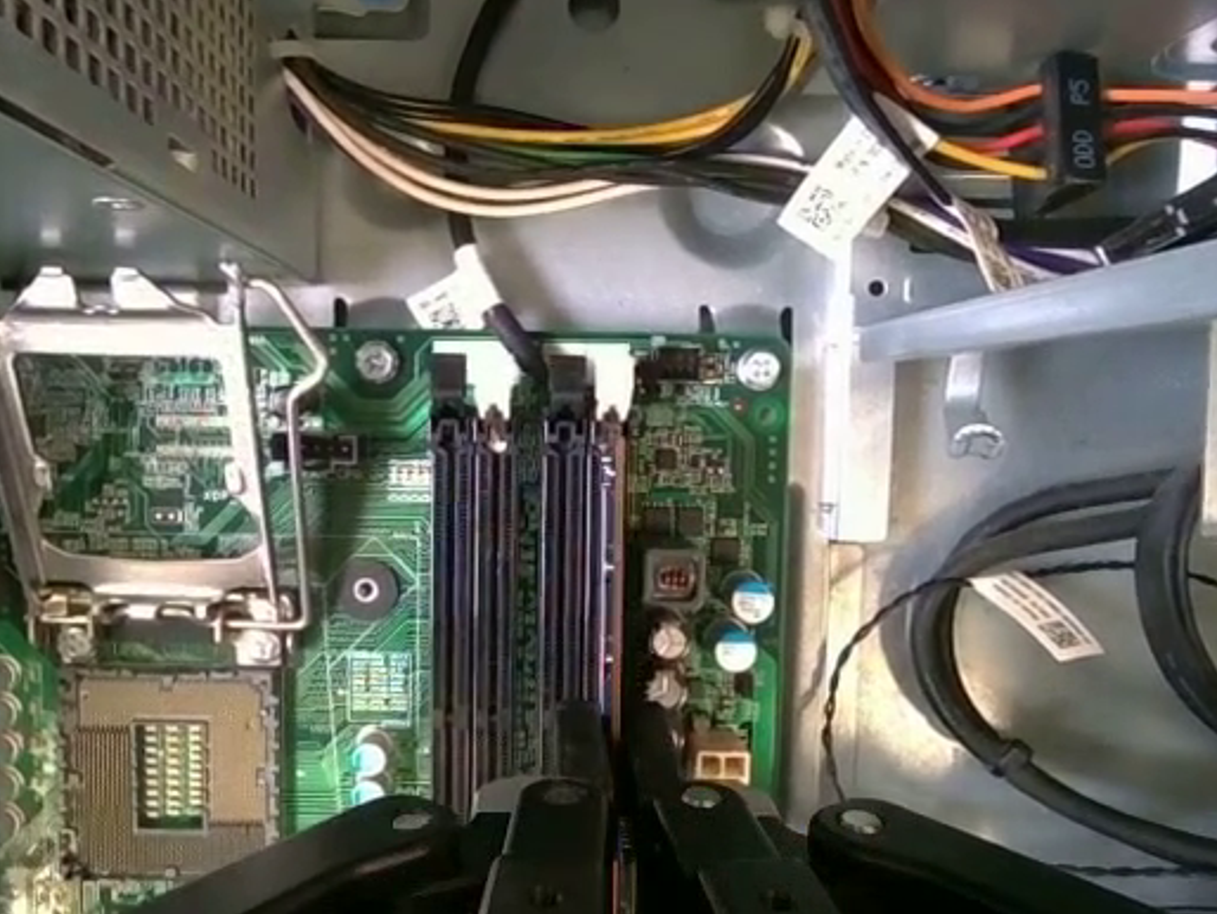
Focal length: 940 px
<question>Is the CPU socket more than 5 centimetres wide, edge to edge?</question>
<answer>no</answer>
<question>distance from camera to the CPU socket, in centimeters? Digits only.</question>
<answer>18.0</answer>
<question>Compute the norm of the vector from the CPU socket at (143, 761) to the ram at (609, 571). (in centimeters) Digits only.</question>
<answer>9.9</answer>
